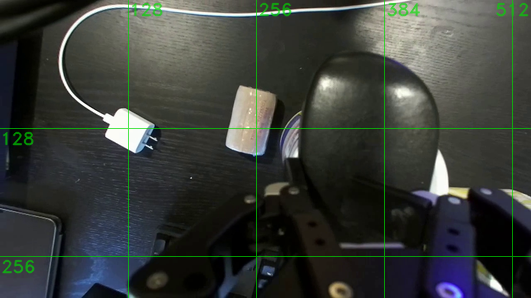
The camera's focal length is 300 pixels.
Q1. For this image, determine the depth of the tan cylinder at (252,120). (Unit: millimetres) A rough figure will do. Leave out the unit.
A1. 361

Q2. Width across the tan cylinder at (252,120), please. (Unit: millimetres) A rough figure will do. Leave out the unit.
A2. 50

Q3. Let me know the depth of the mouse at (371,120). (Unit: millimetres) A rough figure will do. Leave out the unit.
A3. 149

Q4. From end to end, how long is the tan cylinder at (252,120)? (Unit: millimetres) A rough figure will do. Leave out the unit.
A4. 77

